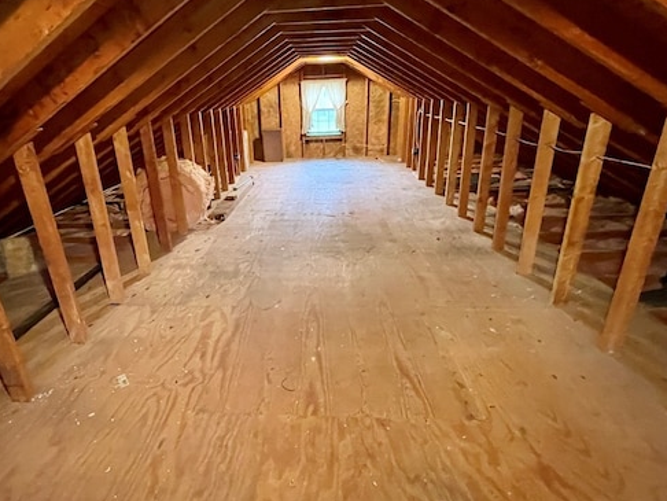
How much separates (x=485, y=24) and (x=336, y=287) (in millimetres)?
1875

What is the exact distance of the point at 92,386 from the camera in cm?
207

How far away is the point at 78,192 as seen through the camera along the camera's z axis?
197 inches

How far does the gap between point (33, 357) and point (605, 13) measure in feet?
10.5

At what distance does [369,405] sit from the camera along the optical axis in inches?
79.0

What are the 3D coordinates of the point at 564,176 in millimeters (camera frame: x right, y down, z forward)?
(3223, -1066, 6272)

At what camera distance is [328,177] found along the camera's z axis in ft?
23.9

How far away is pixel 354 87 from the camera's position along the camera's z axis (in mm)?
9358

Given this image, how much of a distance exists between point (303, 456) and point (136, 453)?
674 millimetres

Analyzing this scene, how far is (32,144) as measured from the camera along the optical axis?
198cm

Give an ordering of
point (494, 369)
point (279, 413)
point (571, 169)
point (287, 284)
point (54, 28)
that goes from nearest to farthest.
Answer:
point (54, 28) < point (279, 413) < point (494, 369) < point (287, 284) < point (571, 169)

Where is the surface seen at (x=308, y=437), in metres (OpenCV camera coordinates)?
(-0.11, 0.77, 1.82)

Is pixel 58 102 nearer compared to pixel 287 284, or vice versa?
pixel 58 102

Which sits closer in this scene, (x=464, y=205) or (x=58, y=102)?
(x=58, y=102)

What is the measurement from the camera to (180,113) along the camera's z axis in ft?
15.2

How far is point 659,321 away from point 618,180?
202cm

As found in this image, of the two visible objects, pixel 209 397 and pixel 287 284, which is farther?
pixel 287 284

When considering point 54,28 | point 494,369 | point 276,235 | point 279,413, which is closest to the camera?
point 54,28

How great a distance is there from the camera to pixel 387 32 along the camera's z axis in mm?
3765

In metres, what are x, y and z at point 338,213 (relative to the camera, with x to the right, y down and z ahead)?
(0.04, -0.45, 5.10)

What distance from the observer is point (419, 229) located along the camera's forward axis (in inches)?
176

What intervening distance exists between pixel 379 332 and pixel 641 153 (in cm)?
198

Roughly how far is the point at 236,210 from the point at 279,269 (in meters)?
2.10
